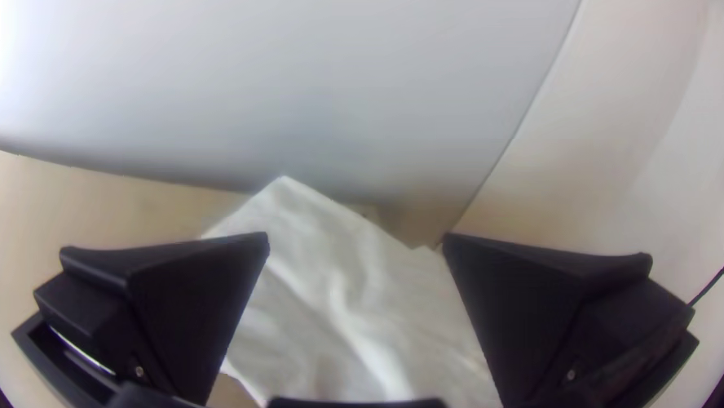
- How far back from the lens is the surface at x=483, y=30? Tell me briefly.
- 33 cm from the camera.
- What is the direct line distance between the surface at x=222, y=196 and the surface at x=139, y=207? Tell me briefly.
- Around 12 cm.
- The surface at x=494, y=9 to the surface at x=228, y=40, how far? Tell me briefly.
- Approximately 38 cm.
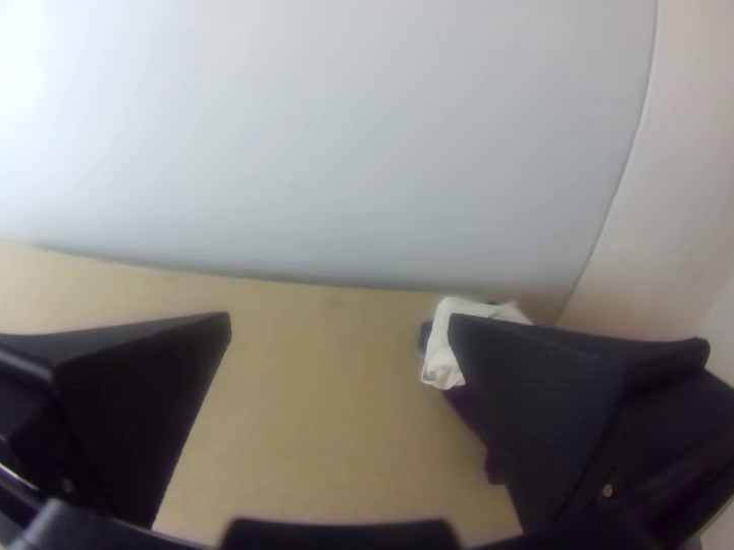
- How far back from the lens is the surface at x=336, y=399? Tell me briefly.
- 43 cm from the camera.
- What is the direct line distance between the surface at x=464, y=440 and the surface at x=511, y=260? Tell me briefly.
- Around 44 cm.
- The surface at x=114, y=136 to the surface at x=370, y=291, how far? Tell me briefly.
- Approximately 57 cm.
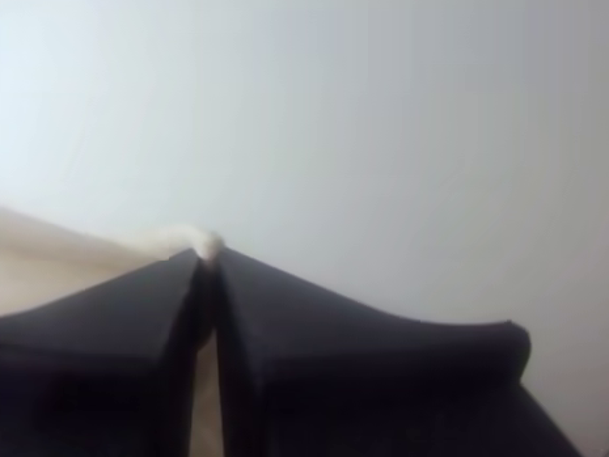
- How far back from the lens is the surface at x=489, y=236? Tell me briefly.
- 63 cm from the camera.
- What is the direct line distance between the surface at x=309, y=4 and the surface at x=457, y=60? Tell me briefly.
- Around 23 cm.
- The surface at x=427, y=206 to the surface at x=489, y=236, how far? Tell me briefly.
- Approximately 11 cm.
